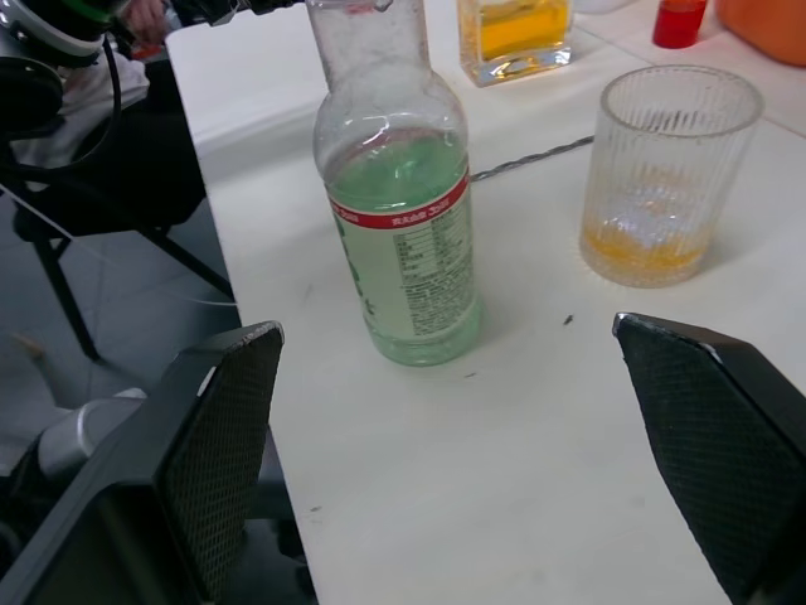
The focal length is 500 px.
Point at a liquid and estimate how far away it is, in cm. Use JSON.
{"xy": [513, 38], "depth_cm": 42.0}
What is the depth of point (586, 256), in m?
0.290
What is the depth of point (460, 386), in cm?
24.7
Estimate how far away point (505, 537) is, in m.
0.199
